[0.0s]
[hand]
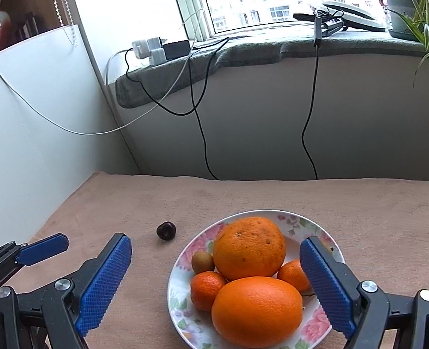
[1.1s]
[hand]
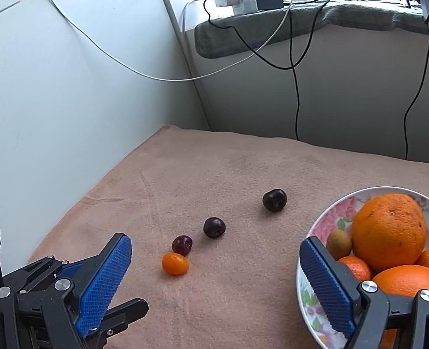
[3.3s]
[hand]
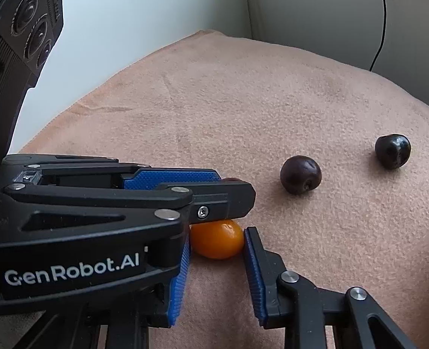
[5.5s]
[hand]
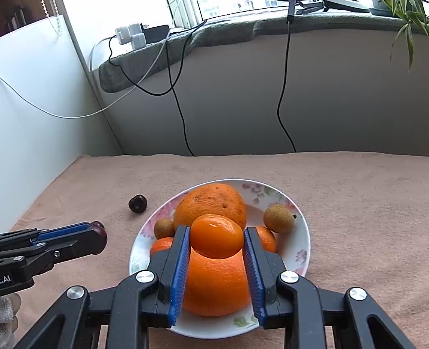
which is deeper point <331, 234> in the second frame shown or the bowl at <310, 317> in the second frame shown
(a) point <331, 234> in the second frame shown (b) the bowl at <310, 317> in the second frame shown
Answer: a
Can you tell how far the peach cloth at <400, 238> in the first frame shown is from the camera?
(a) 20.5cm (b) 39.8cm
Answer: a
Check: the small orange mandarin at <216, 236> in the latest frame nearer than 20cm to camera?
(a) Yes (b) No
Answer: a
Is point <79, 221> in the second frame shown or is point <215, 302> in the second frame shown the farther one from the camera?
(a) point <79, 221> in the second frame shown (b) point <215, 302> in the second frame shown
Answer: a
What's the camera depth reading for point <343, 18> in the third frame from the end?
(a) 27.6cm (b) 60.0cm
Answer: a
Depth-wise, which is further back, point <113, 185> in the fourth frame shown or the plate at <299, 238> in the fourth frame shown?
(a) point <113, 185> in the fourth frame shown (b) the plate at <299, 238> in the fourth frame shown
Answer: a
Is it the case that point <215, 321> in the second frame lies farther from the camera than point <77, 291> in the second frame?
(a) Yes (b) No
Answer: a
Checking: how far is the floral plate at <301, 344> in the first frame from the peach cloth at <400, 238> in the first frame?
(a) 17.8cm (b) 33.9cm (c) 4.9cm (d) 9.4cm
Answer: a
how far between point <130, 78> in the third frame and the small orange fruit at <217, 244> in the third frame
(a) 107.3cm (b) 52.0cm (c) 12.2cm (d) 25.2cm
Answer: d
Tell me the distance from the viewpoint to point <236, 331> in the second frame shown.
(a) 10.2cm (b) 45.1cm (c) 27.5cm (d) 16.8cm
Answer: d
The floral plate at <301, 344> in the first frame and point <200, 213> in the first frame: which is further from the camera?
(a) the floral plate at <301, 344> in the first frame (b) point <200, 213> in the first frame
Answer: b
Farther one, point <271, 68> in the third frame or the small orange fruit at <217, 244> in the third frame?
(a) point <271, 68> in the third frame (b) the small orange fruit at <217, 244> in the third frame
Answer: a
